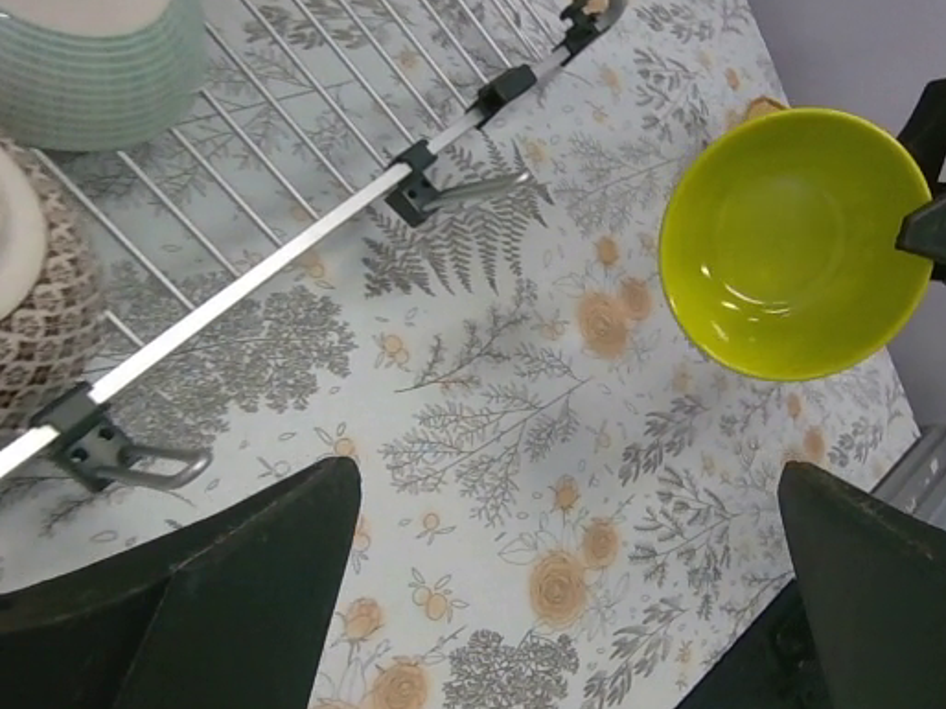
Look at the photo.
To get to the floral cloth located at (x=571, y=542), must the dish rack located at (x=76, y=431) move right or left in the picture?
right
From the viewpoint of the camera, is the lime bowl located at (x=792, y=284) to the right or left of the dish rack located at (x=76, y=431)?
right
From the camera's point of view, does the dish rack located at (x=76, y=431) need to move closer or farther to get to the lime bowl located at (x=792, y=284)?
farther
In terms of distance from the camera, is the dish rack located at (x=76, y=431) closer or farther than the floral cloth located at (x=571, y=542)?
closer
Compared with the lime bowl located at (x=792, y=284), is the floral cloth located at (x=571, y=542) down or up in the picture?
down
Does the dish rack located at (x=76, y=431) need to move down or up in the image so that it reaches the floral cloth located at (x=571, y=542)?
down
